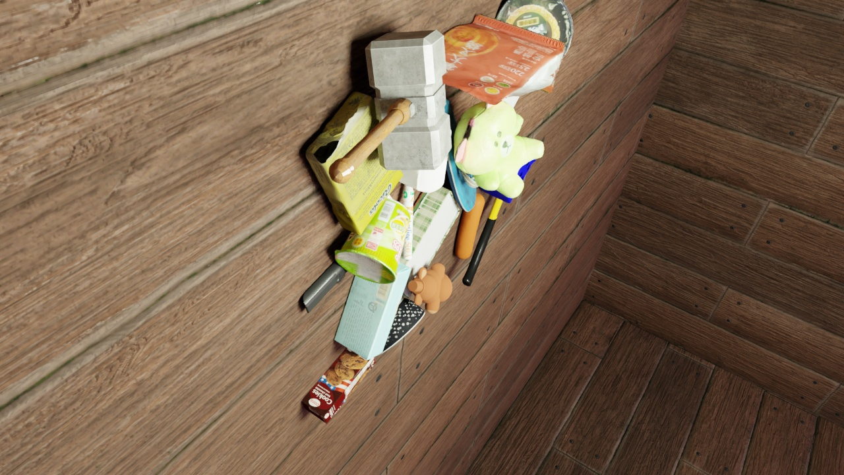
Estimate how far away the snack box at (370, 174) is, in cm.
82.5
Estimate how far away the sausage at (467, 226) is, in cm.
132.6
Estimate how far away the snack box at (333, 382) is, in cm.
107.9
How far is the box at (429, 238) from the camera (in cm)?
111.5
